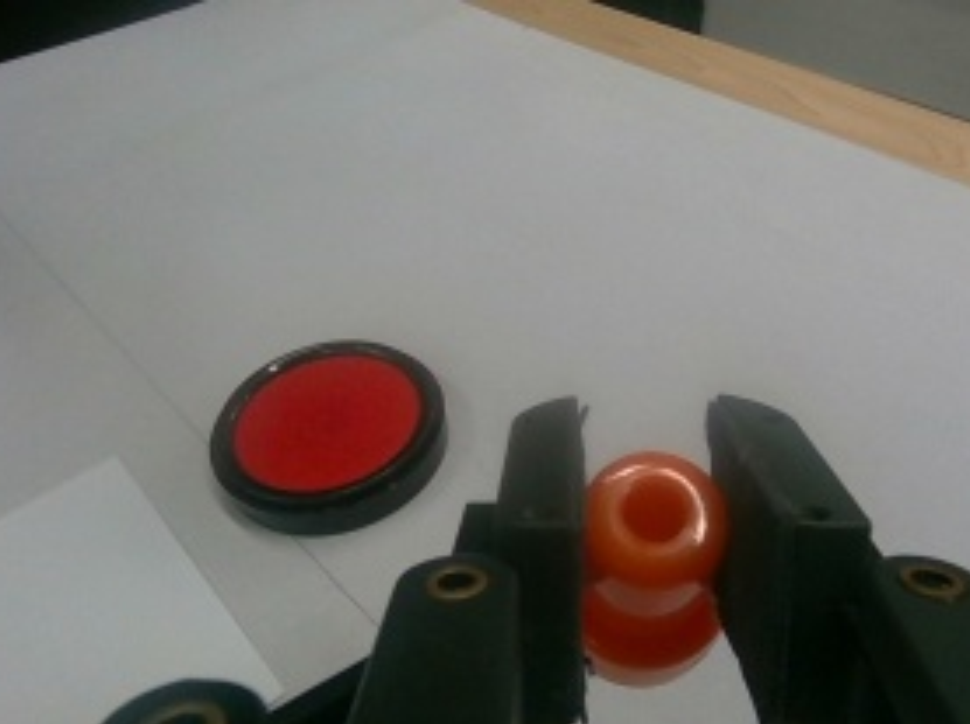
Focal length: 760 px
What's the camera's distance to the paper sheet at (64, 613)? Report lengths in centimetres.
20
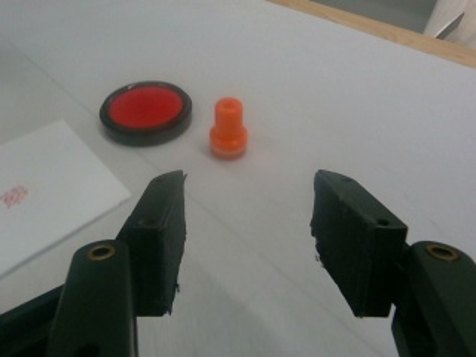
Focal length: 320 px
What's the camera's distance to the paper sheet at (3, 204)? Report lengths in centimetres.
19
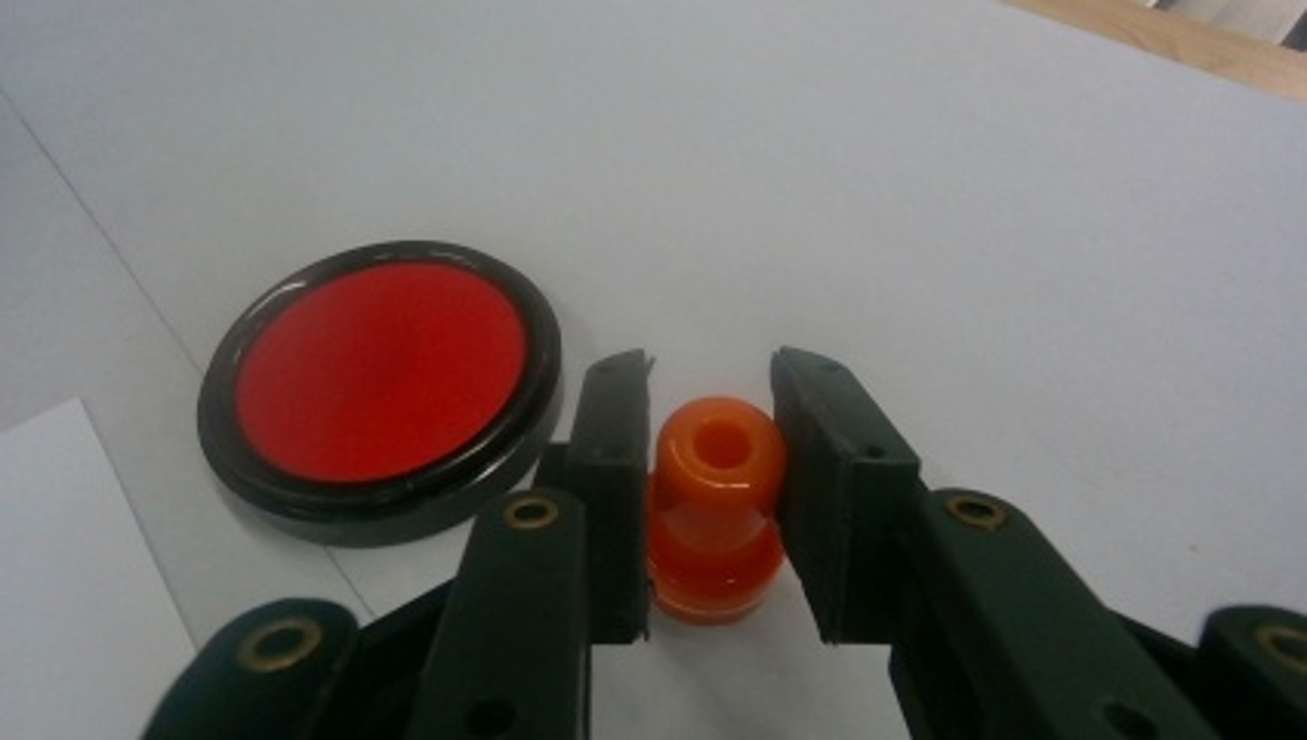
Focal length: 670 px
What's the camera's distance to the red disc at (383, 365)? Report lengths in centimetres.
13
